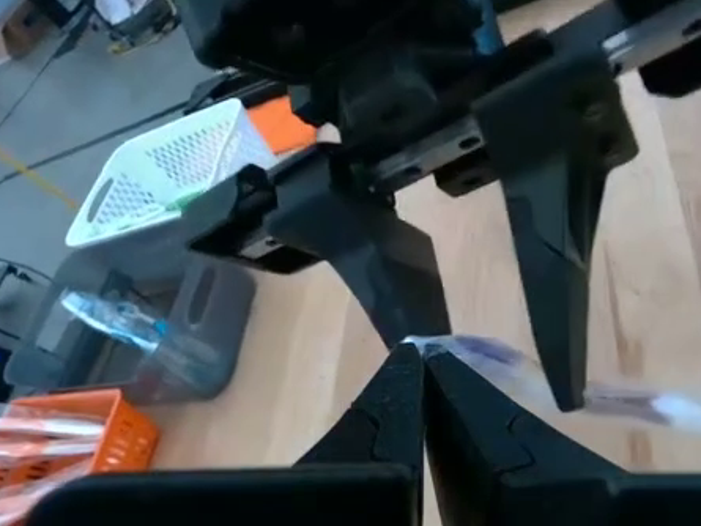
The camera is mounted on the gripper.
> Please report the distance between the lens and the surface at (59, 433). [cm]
42.7 centimeters
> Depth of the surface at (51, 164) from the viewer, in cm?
369.8 centimeters
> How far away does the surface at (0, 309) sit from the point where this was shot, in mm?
2758 millimeters
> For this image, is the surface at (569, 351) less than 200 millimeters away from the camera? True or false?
True
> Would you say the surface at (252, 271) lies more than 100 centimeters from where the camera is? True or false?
False
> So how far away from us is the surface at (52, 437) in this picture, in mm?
433 millimeters
